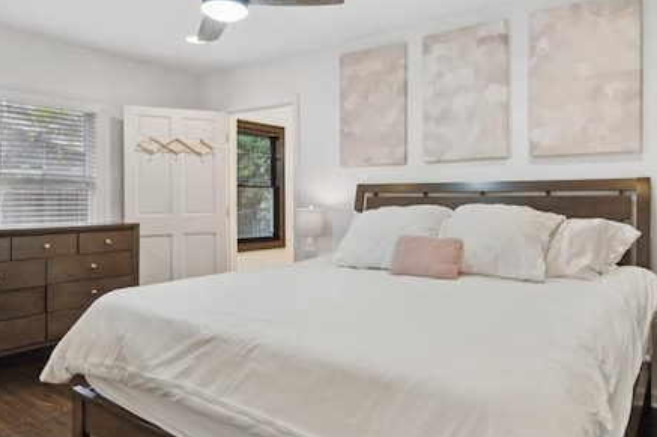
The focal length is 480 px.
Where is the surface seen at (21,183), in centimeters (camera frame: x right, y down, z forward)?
(-254, -29, 418)

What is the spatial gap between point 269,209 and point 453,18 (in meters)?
3.63

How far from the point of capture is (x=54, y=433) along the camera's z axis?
102 inches

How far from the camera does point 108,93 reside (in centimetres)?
469

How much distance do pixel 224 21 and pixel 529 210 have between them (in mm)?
1993

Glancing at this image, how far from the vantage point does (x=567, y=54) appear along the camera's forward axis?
3.00 meters

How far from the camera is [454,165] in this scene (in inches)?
140

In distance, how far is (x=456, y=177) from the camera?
3.54m

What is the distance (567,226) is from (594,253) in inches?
9.1

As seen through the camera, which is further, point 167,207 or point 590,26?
point 167,207

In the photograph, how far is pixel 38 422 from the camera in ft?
8.92

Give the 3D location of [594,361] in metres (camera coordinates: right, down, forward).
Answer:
(0.74, 0.40, 1.30)

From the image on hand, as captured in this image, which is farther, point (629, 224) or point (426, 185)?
point (426, 185)

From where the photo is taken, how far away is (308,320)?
1.66 metres

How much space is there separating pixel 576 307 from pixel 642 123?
1.64m

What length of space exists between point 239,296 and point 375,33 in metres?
2.73

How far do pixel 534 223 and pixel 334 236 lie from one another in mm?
1973

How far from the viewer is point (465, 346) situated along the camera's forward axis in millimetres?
1337

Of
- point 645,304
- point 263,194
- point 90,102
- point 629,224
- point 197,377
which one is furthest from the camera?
point 263,194

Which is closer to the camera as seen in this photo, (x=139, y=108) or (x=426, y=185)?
(x=426, y=185)

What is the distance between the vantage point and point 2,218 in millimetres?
4075

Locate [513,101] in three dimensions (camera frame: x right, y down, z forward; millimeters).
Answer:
(1270, -802, 3244)

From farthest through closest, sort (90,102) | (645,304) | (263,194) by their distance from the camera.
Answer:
(263,194)
(90,102)
(645,304)
